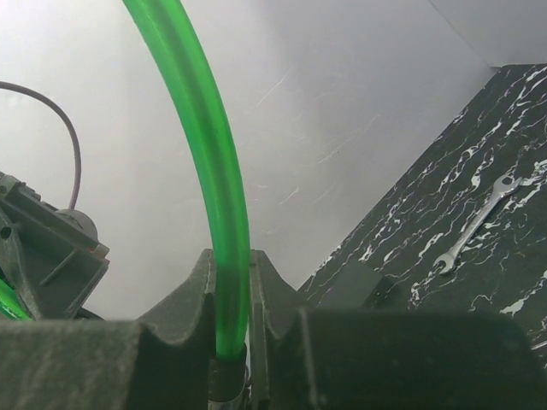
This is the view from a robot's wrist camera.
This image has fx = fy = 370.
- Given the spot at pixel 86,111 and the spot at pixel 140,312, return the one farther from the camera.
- The spot at pixel 140,312
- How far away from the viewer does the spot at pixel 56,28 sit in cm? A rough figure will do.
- 65 cm
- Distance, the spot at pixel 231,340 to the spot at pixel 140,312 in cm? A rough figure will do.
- 84 cm
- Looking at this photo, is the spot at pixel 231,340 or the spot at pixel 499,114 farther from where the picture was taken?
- The spot at pixel 499,114
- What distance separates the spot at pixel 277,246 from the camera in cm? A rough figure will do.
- 88 cm
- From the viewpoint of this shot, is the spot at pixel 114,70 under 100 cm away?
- Yes
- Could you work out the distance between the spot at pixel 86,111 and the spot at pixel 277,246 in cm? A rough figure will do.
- 51 cm
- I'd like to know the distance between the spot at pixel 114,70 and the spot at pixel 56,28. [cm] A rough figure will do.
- 12 cm
